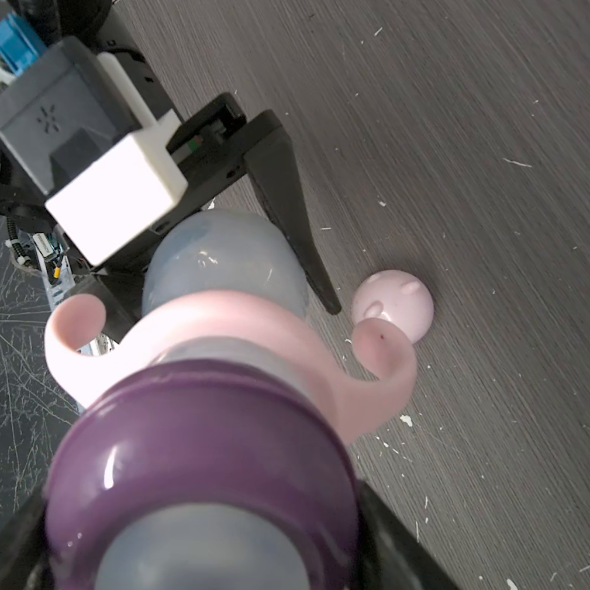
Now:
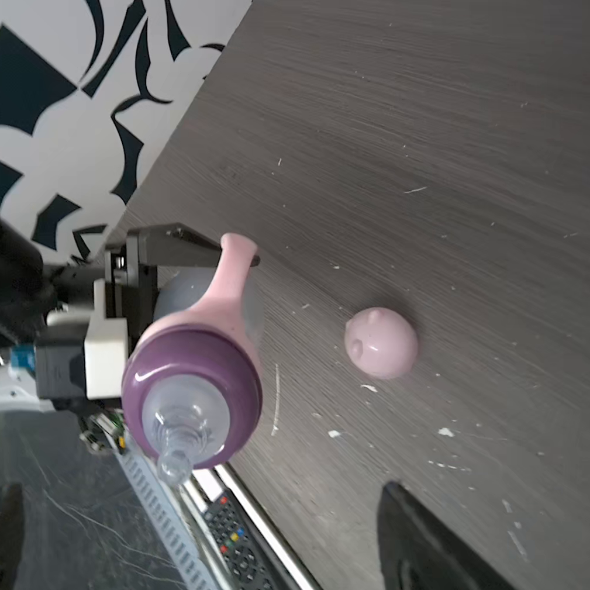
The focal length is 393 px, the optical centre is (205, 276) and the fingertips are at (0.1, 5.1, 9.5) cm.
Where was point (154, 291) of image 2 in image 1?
[232, 170]
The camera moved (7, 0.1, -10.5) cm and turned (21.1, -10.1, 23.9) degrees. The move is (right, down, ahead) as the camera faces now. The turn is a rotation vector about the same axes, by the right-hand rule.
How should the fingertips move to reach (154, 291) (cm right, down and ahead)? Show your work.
Match in image 1: (232, 170)
Lens distortion: small
Corrected for the turn = (232, 170) rotated by (-21.1, 10.1, -23.9) degrees = (284, 297)
Parallax in x = 284 - 154 = 130 px
Pixels from centre = 284 - 205 = 79 px
Depth = (focal length × move right - pixels from centre × move ahead) / parallax = (393 × 7 - 79 × (-10.5)) / 130 = (2751 - (-829.5)) / 130 = 3580.5 / 130 = 27.5 cm
Right of the camera = (x - centre x) × depth / focal length = (154 - 205) × 27.5 / 393 = -3.6 cm
Down from the camera = (y - centre y) × depth / focal length = (291 - 276) × 27.5 / 393 = 1.0 cm
Offset = (right, down, depth) - fingertips = (-3.6, 1.0, 27.5) - (0.1, 5.1, 9.5) = (-3.7, -4.1, 18.0) cm
Between the fingers? no
